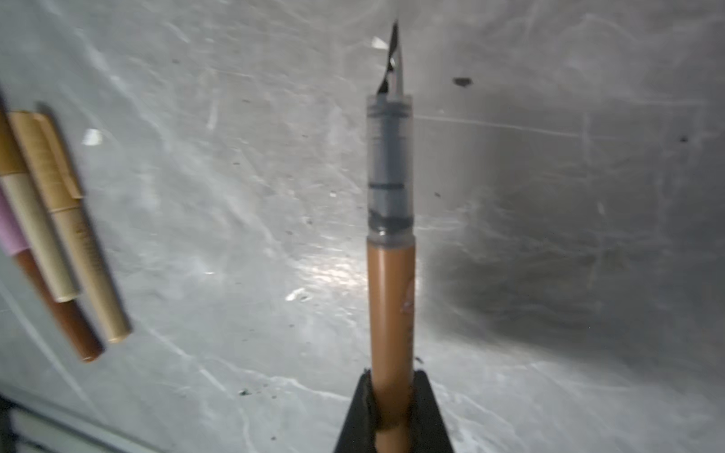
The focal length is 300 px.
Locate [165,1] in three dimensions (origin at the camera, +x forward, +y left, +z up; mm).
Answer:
(149, 92, 100)

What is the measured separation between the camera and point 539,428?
0.123m

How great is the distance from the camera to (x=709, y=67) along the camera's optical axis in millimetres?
80

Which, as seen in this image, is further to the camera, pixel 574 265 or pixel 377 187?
pixel 574 265

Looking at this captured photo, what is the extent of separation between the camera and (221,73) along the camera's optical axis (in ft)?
0.476

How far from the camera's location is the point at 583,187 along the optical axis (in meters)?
0.099

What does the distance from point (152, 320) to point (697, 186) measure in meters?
0.268

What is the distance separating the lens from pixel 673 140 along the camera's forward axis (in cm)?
8.7

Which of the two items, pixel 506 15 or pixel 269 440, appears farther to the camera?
pixel 269 440

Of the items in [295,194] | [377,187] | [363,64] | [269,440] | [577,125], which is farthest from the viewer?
[269,440]

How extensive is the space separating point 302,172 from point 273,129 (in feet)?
0.076

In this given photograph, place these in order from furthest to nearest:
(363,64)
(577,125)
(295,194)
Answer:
(295,194)
(363,64)
(577,125)

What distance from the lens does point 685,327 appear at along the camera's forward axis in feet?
0.315

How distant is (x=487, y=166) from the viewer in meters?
0.110

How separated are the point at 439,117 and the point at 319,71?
0.178ft

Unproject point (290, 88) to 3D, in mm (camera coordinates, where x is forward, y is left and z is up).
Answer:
(134, 31, 57)

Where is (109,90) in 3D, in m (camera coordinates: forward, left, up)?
(0.173, 0.134, 0.069)

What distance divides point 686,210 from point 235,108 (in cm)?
18.1

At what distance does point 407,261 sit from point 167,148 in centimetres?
15.3

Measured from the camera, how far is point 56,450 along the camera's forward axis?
0.267 meters

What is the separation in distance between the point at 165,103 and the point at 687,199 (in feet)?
0.733

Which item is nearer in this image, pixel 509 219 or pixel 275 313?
pixel 509 219

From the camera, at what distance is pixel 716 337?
0.093 metres
